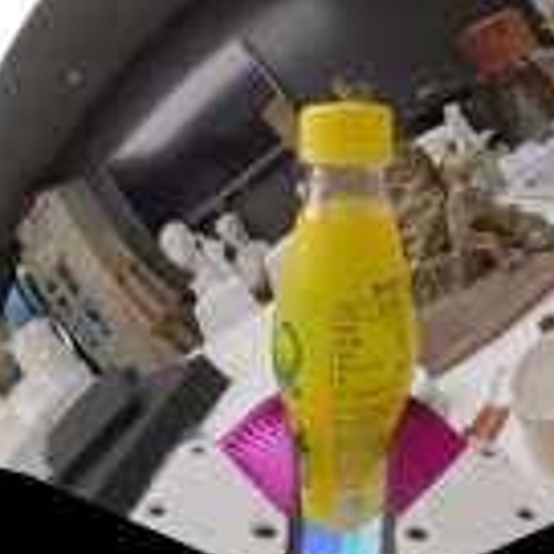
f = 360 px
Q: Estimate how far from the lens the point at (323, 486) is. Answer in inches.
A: 4.8 in.
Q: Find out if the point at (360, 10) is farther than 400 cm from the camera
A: No.
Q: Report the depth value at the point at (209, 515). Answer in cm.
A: 7.3 cm.
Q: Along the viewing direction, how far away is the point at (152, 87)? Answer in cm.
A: 238.4 cm.
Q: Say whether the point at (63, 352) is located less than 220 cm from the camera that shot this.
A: Yes.
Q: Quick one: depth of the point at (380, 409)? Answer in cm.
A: 10.4 cm.
